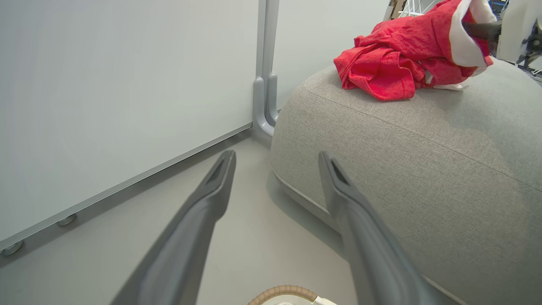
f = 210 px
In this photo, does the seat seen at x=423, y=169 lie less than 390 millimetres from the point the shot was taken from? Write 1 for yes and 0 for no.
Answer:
1
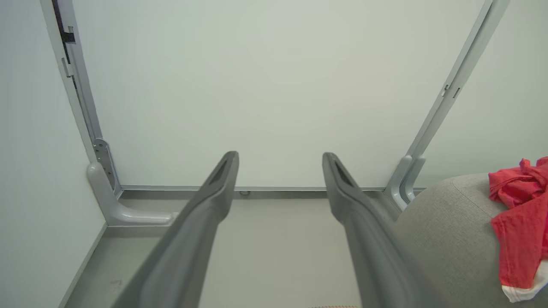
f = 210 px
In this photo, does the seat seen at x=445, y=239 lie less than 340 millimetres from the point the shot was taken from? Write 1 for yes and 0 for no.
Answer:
0
